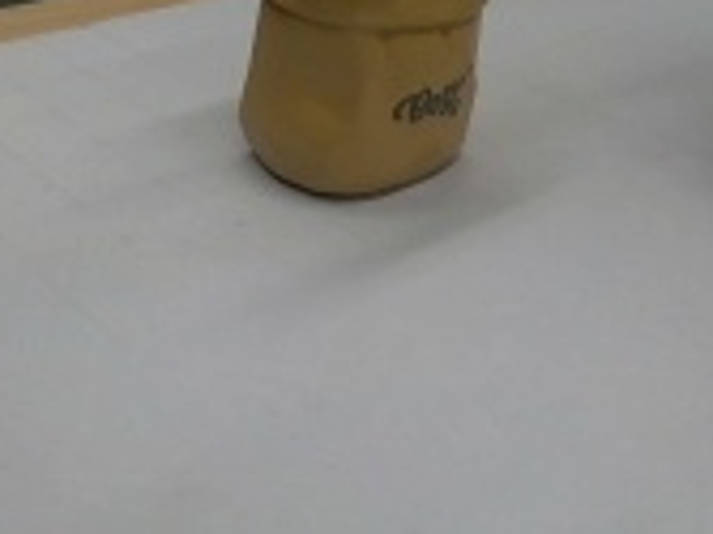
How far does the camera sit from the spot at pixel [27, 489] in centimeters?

about 20.2 cm

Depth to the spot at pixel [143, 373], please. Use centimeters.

about 23.7 cm

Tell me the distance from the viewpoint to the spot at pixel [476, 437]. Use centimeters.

about 22.7 cm

